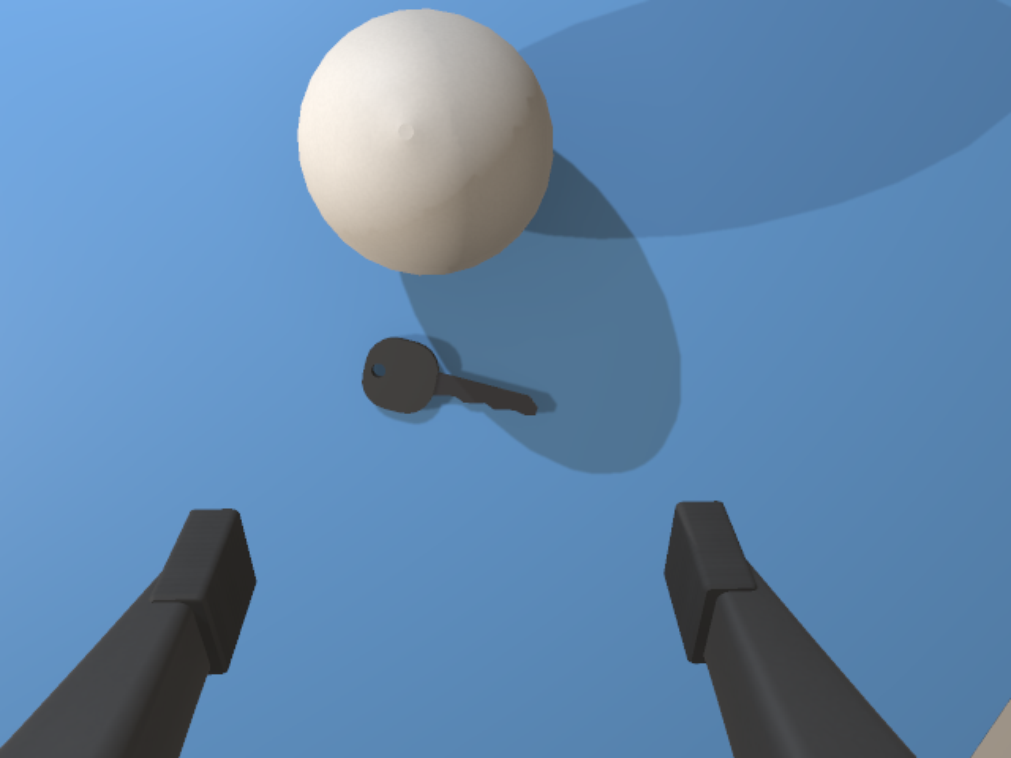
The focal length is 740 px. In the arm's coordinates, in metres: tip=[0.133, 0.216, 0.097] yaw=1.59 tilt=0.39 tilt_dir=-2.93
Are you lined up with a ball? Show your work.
Ball: at (425, 141)
Going straight down, the gripper lands at: (493, 415)
Offset right in the image ~ -0.009 m
Offset up in the image ~ 0.067 m
Image right, in the arm's axes = (cos(yaw), sin(yaw)) = (cos(1.59), sin(1.59)) = (-0.019, 1.000)
Image up, in the arm's axes = (-sin(yaw), cos(yaw)) = (-1.000, -0.019)
Move = offset right * image right + offset up * image up = -0.009 * (-0.019, 1.000) + 0.067 * (-1.000, -0.019) = (-0.067, -0.010) m
Goal = tip + move = (0.133, 0.216) + (-0.067, -0.010) = (0.066, 0.206) m
Distance to move = sqrt((-0.067)**2 + (-0.010)**2) = 0.068 m
Lined up (within 0.02 m)? 0.068 >= 0.02, so no
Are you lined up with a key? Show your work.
Key: at (425, 381)
Going straight down, the gripper lands at: (493, 415)
Offset right in the image ~ -0.018 m
Offset up in the image ~ 0.010 m
Image right, in the arm's axes = (cos(yaw), sin(yaw)) = (cos(1.59), sin(1.59)) = (-0.019, 1.000)
Image up, in the arm's axes = (-sin(yaw), cos(yaw)) = (-1.000, -0.019)
Move = offset right * image right + offset up * image up = -0.018 * (-0.019, 1.000) + 0.010 * (-1.000, -0.019) = (-0.010, -0.018) m
Goal = tip + move = (0.133, 0.216) + (-0.010, -0.018) = (0.123, 0.198) m
Distance to move = sqrt((-0.010)**2 + (-0.018)**2) = 0.021 m
Lined up (within 0.02 m)? 0.021 >= 0.02, so no
